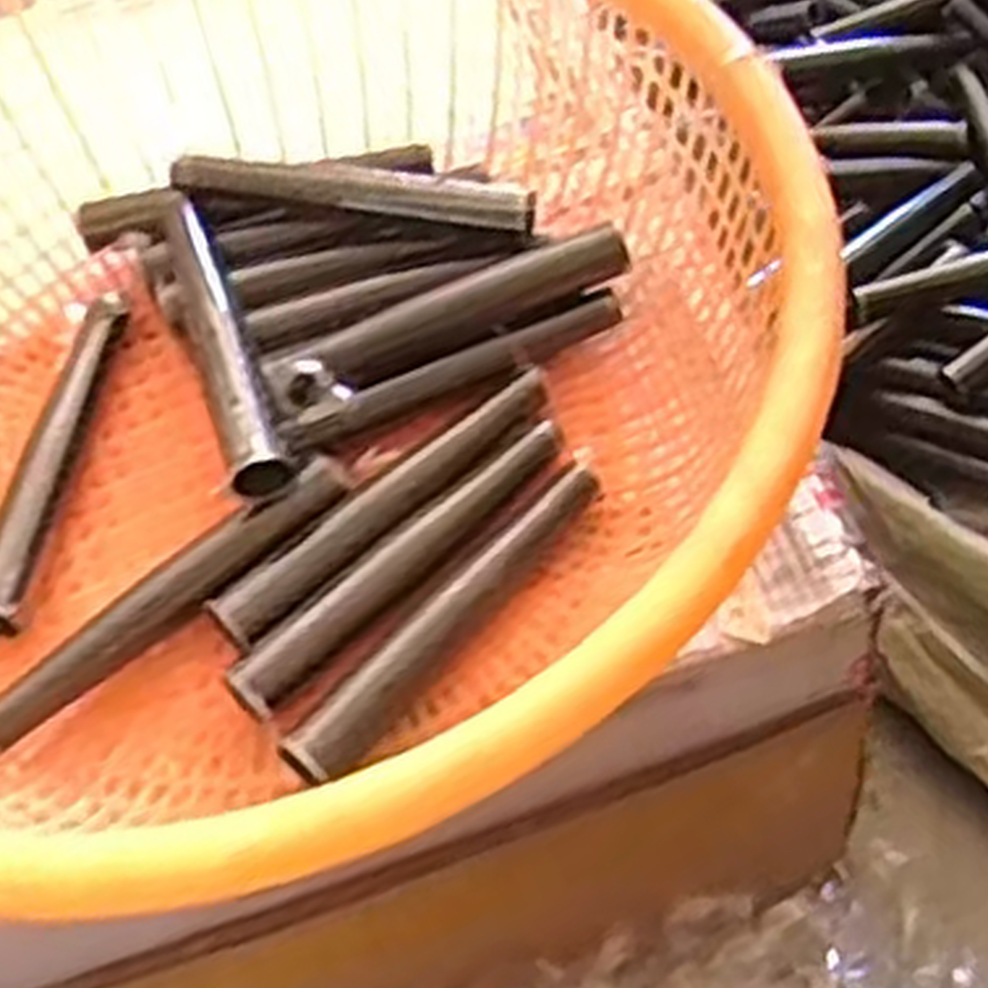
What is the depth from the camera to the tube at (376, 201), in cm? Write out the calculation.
Opposite edges: (170, 168), (537, 213)
True span across the line of sight ≈ 15.1 cm
Apparent span = √((537 - 170)² + (213 - 168)²) = 370 px
Focal length ≈ 1470 px
Depth = focal length · true span / apparent span = 1470 · 15.1 / 370 = 60.0 cm
